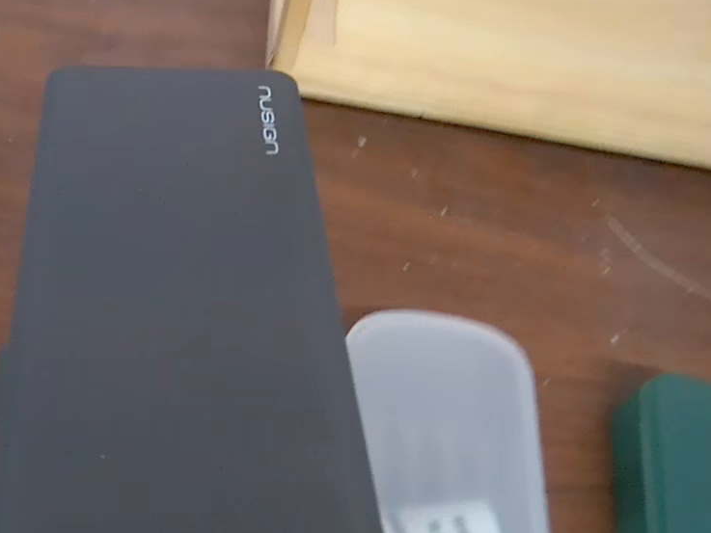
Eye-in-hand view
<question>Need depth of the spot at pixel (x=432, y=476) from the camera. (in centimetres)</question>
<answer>Approx. 23.5 cm.</answer>
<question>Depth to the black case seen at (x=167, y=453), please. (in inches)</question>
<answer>Approx. 3.9 in.</answer>
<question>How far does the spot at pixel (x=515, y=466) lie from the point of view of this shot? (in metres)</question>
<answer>Approx. 0.247 m.</answer>
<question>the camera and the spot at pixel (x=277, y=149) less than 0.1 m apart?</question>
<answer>No.</answer>
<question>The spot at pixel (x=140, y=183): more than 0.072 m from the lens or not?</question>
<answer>Yes.</answer>
